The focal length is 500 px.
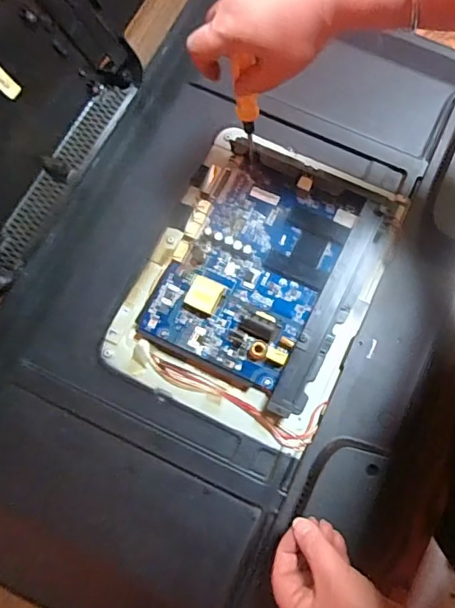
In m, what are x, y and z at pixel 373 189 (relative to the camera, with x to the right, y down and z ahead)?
(0.154, -0.118, 0.494)

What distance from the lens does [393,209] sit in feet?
1.59

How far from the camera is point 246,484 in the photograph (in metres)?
0.45

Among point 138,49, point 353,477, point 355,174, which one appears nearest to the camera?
point 353,477

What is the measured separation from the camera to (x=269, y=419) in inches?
18.04

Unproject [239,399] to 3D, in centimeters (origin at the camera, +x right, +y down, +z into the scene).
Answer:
(1.6, 8.8, 46.8)

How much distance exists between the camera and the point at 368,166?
1.655 feet

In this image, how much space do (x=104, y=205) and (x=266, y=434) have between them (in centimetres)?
28.2

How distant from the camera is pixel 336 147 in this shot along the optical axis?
0.51 meters

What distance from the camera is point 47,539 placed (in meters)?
0.48

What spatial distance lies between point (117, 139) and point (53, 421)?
0.29 m

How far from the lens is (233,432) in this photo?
1.519ft

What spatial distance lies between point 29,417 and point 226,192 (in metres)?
0.28

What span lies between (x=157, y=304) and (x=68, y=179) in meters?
0.19

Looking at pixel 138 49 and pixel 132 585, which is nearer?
pixel 132 585

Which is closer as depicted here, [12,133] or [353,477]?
[353,477]

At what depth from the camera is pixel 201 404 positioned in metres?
0.47

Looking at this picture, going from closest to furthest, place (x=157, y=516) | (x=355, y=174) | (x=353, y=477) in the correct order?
(x=353, y=477) < (x=157, y=516) < (x=355, y=174)

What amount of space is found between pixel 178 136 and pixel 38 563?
42.6cm

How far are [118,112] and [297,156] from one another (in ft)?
0.70

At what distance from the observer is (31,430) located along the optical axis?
1.599 feet

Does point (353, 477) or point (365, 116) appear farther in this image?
point (365, 116)

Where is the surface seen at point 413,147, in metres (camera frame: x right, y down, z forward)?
(0.202, -0.167, 0.502)
